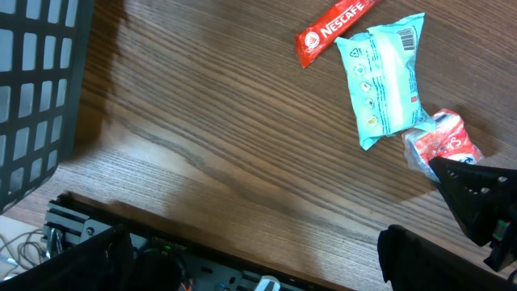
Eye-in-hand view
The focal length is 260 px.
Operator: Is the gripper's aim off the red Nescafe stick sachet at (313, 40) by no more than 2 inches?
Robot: no
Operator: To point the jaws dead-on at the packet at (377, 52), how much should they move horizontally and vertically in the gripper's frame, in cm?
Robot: 11.2 centimetres to the right, 4.3 centimetres up
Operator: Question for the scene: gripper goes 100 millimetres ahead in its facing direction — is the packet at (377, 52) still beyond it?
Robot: yes
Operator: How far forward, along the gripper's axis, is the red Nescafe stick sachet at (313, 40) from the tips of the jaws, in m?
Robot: 0.219 metres
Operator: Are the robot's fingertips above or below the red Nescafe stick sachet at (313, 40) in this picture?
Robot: below
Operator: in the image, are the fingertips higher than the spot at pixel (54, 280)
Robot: yes
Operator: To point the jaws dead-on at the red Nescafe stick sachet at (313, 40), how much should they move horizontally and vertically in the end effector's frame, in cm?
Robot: 5.5 centimetres to the right, 5.1 centimetres up
